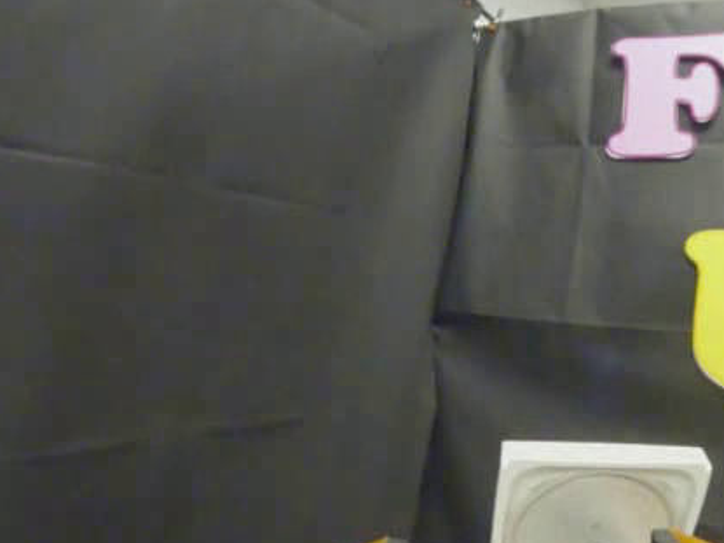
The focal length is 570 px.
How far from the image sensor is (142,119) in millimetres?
757

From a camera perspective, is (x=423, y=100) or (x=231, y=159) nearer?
(x=231, y=159)

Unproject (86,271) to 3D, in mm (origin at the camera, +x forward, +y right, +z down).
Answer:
(700, -382, -5)

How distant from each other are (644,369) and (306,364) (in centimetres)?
62.6

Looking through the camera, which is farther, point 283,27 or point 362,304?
point 362,304

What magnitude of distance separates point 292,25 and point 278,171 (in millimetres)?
327

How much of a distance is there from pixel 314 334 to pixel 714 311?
0.731m

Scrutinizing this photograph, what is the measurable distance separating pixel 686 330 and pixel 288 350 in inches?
28.40

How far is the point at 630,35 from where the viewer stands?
1159mm

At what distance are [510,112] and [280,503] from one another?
3.730 ft

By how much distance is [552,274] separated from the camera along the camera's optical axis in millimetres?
1112

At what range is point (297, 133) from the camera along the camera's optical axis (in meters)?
0.995

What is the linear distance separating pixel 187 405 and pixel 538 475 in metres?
0.533

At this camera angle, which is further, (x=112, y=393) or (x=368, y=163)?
(x=368, y=163)

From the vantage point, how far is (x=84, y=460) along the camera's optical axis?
0.675 m

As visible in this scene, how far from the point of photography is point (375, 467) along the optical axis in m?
1.088

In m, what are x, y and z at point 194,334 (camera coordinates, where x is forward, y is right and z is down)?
(0.837, -0.264, 0.104)

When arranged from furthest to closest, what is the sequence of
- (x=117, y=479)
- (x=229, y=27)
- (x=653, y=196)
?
(x=653, y=196) > (x=229, y=27) > (x=117, y=479)

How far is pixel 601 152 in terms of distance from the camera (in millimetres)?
1119

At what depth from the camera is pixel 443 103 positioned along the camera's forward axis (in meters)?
1.334

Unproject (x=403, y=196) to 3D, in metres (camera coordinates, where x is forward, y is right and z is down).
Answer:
(1.211, 0.087, -0.186)

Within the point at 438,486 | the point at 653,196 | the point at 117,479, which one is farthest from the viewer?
the point at 438,486

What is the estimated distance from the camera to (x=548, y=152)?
1.214 metres
